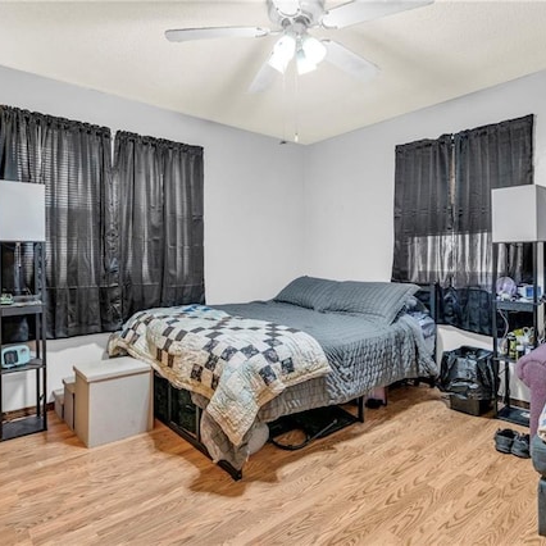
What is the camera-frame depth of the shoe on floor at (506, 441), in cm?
250.0
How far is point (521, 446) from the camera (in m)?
2.428
